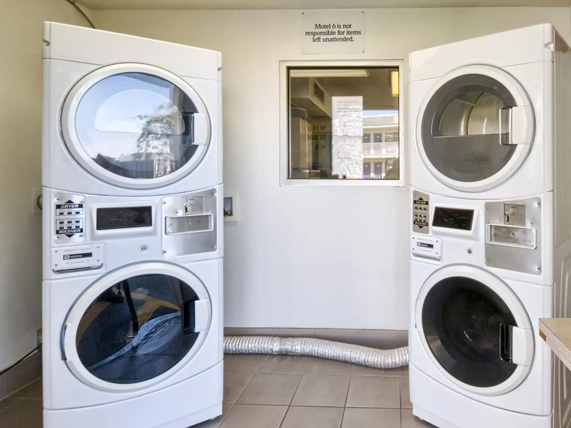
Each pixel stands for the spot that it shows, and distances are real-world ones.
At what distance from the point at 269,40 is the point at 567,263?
1.91 metres

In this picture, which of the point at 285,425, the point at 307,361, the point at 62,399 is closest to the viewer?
the point at 62,399

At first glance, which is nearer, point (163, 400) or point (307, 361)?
point (163, 400)

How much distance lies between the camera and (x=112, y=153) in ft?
4.54

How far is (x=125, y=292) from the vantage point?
4.74 ft

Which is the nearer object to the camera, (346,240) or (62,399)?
(62,399)

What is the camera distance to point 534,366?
1.39 m

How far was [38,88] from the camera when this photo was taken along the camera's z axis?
196 centimetres

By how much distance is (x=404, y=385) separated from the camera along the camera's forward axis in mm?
2019

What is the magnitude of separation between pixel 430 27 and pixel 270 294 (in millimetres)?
1884

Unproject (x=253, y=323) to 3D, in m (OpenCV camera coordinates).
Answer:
(-0.21, 0.71, 2.47)

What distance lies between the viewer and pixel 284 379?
2.08 meters

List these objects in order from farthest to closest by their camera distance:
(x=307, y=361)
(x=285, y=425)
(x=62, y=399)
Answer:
1. (x=307, y=361)
2. (x=285, y=425)
3. (x=62, y=399)

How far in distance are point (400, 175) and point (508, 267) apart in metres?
1.07

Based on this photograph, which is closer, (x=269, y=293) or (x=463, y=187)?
(x=463, y=187)

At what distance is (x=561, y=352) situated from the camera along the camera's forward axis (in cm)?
88

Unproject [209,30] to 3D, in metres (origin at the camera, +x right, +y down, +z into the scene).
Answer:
(-0.47, -1.15, 2.37)

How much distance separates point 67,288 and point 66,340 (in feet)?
0.60

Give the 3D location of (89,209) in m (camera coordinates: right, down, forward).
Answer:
(-0.71, -0.02, 1.35)

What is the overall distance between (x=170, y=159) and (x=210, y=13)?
135cm

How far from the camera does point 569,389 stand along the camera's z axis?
1623 mm

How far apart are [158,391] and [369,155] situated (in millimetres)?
1748

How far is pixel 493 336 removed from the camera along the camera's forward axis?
153cm
